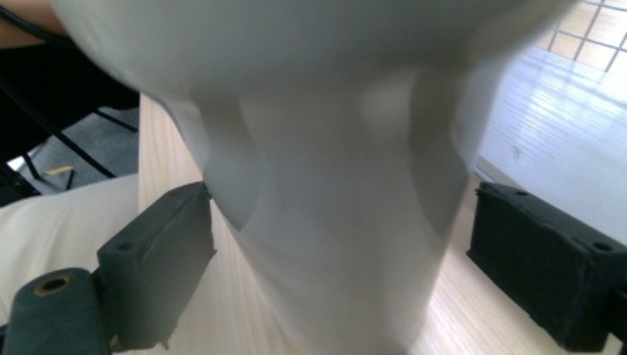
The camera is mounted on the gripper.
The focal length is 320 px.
Q1. Estimate the true distance between pixel (500, 156) and pixel (250, 315).
A1. about 18.0 centimeters

Q2. Depth estimate for pixel (114, 90), please.
A2. about 140.5 centimeters

Q3. Not the pixel distance, the real one: how far is pixel (561, 274) from pixel (39, 74)?
A3. about 159.3 centimeters

Q4. Is pixel (250, 315) at less than 7.5 centimeters from the camera? Write 1 for yes and 0 for no.
A4. 0

Q5. the depth at pixel (549, 114)?
A5. about 23.1 centimeters

Q6. is pixel (593, 318) more distant from the lens than pixel (39, 74)
Write 1 for yes and 0 for no.
A6. 0

Q7. Which is more close to camera, pixel (500, 156) or pixel (561, 274)?
A7. pixel (561, 274)

